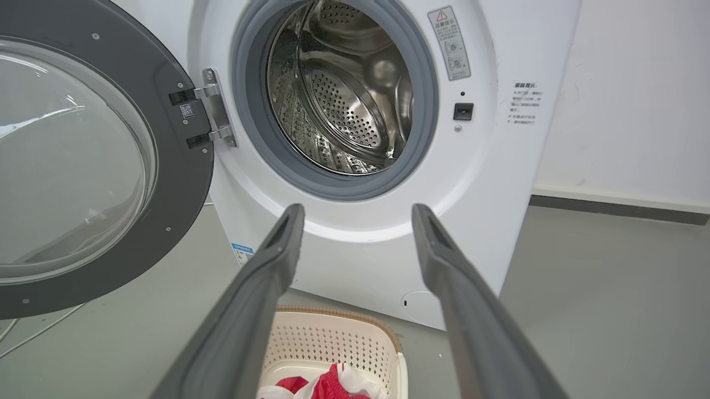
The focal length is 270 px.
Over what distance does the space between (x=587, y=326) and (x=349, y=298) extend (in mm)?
536

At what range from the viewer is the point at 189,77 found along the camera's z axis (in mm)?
448

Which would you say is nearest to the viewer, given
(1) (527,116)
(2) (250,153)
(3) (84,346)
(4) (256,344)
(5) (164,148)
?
(4) (256,344)

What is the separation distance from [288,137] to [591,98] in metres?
0.85

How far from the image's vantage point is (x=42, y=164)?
346mm

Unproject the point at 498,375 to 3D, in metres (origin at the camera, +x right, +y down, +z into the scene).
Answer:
(0.031, 0.037, 0.055)

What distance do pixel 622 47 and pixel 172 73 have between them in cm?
102.6

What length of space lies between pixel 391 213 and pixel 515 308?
0.43 meters

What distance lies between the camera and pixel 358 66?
2.443ft

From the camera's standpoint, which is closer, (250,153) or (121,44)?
(121,44)

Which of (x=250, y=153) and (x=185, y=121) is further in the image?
(x=250, y=153)

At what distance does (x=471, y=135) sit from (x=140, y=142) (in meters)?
0.48

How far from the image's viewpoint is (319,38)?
740mm

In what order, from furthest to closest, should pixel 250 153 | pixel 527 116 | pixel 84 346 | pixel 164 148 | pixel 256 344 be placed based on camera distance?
pixel 84 346
pixel 250 153
pixel 164 148
pixel 527 116
pixel 256 344

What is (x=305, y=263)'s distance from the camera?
0.62m

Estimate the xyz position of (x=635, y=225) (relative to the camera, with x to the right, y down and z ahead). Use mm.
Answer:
(910, 94, 829)

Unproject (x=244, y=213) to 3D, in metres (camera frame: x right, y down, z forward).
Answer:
(-0.237, 0.036, 0.607)

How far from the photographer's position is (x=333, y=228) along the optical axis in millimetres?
549

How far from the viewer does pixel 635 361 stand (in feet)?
1.66

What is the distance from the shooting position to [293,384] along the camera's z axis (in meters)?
0.48

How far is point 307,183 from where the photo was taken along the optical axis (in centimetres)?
52.3

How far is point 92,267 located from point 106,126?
0.22m

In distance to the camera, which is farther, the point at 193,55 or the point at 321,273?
the point at 321,273
